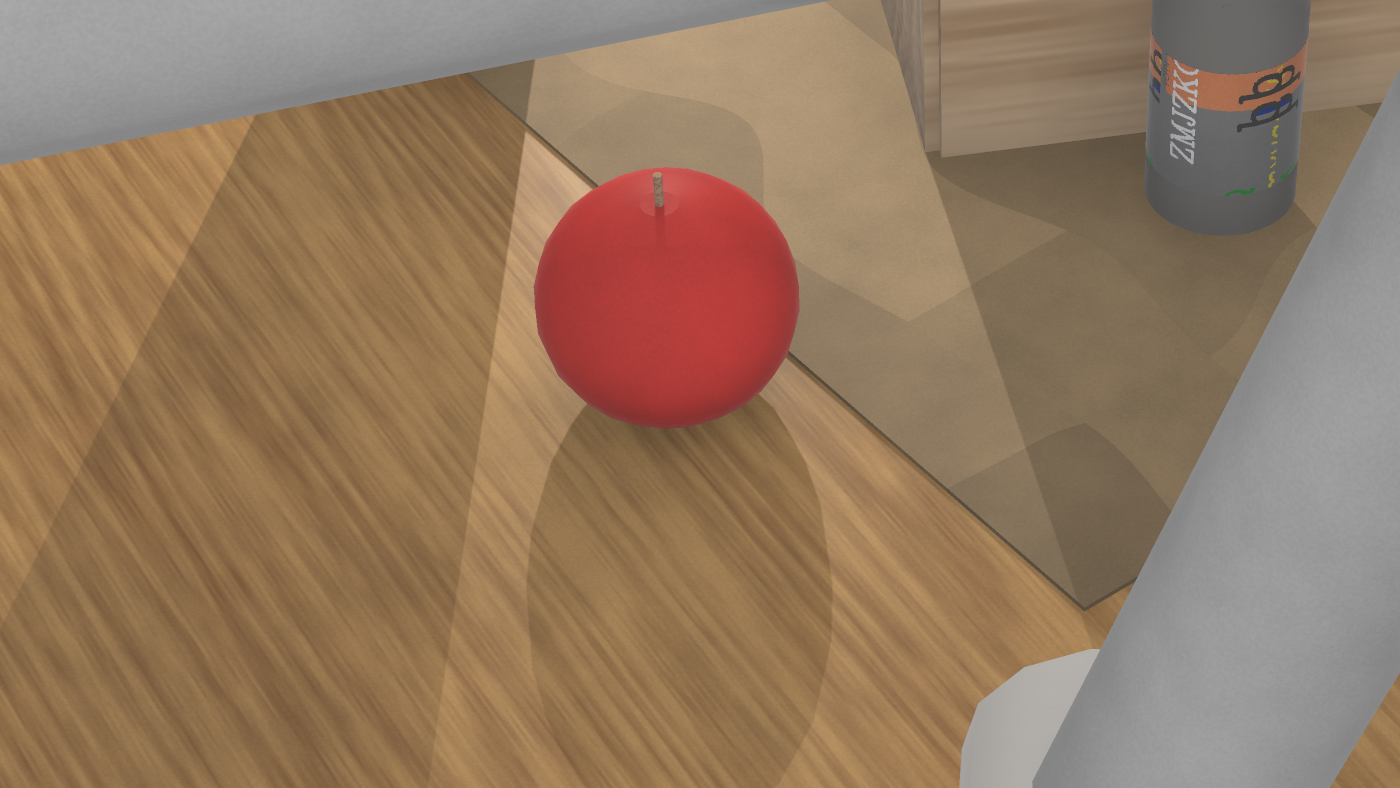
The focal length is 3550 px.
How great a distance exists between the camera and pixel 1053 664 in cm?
75.5

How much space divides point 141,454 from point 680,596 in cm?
16.4

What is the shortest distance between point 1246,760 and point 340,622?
0.334m

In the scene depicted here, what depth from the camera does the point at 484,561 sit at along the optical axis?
0.958 metres

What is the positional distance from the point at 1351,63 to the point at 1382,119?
475mm

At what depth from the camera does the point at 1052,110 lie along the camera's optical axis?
1.066 m

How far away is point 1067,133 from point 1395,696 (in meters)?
0.238

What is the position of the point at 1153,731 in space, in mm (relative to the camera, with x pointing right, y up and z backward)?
(87, -65, -684)

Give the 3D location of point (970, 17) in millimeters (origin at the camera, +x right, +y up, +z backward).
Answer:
(79, 110, -1038)

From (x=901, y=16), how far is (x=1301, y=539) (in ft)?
1.552

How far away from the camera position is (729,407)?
0.971 metres

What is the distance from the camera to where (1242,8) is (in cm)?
98.9

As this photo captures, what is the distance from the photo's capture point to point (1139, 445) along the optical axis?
0.976 m

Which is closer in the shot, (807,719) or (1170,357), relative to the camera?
(807,719)

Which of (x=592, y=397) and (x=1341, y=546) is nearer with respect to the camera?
(x=1341, y=546)

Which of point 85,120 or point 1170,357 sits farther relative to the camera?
point 1170,357

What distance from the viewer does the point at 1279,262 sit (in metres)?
1.029

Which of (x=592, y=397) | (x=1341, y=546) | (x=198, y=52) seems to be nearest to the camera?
(x=198, y=52)

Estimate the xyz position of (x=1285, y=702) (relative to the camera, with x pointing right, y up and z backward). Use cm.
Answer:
(11.0, -5.8, -66.5)

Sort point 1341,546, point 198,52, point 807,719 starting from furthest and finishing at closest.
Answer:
point 807,719, point 1341,546, point 198,52

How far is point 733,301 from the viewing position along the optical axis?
0.951 metres

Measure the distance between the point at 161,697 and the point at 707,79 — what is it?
0.290 meters

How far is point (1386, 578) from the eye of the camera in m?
0.641
